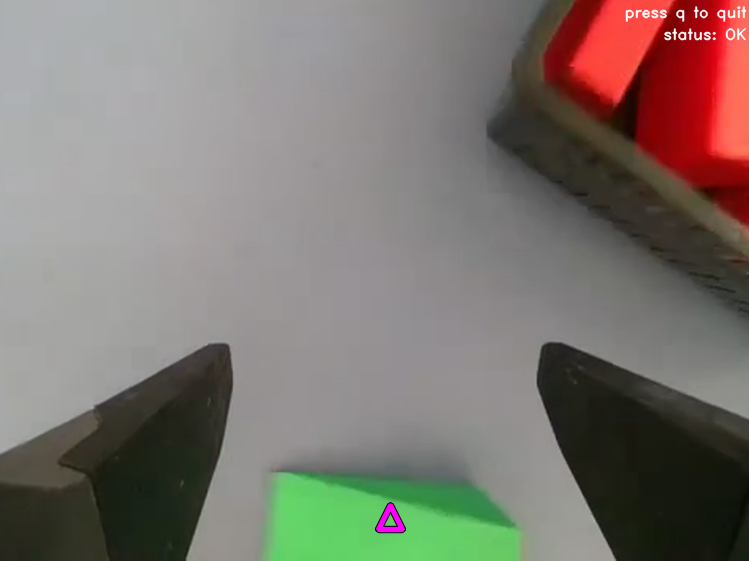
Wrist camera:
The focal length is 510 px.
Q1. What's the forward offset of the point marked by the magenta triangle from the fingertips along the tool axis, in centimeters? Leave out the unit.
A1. 0.7

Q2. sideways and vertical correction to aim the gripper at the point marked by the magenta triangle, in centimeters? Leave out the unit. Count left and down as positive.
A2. (-0.3, 4.8)

